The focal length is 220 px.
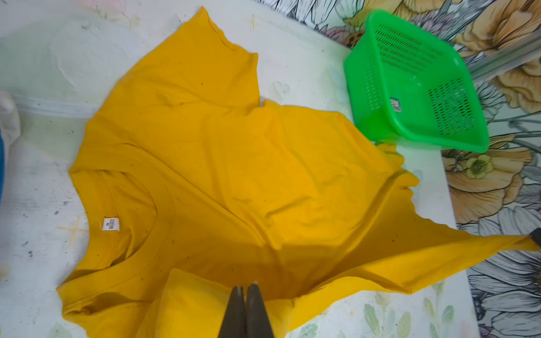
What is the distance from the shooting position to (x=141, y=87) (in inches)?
11.30

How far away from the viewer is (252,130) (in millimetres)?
363

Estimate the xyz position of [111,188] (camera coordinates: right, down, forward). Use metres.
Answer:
(-0.188, 0.021, 0.245)

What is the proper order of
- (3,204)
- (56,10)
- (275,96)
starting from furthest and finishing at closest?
(275,96) → (56,10) → (3,204)

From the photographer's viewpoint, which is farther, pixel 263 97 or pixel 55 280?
pixel 263 97

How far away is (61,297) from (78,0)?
34.8cm

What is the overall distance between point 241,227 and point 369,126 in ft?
1.08

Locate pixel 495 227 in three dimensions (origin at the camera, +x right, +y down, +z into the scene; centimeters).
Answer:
(55.5, 13.7, 62.7)

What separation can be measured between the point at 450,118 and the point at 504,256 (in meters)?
0.34

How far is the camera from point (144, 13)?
32.6 cm

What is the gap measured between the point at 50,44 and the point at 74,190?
0.18 meters

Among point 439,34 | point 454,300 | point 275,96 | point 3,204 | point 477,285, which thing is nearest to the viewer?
point 3,204

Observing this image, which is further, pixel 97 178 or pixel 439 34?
pixel 439 34

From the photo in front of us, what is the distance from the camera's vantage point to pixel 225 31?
1.301 feet

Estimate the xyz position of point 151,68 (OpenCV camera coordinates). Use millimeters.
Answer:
(-171, -135, 308)

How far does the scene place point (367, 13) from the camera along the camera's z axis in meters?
0.53

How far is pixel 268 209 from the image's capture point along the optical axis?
0.35 metres

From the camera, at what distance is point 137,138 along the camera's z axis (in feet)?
0.88

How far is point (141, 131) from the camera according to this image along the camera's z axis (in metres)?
0.27

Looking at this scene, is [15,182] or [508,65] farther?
[508,65]

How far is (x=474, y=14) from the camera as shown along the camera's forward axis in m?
0.55

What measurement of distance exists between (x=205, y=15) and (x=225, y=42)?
5.2 centimetres

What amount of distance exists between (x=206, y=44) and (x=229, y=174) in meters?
0.21
